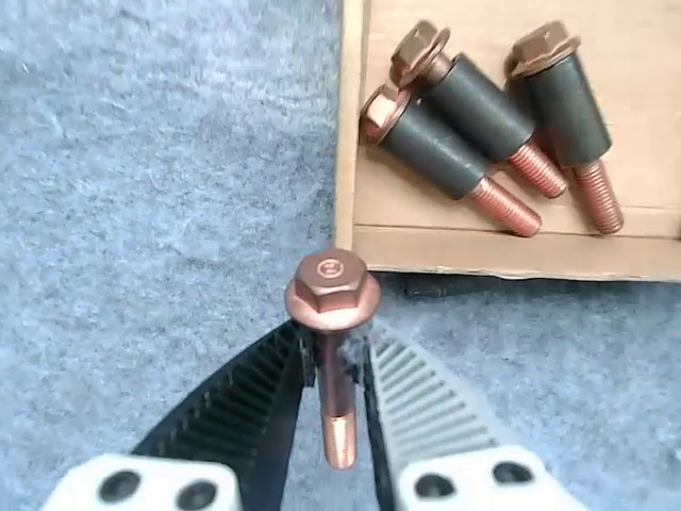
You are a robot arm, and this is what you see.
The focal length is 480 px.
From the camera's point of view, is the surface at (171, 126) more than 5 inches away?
yes

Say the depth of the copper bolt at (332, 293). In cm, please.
10.6 centimetres

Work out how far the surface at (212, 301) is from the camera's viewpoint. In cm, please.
18.7 centimetres

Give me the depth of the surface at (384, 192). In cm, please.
17.3 centimetres

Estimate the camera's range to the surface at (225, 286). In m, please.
0.185 metres

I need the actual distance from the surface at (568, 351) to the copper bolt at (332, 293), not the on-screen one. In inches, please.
5.3 inches

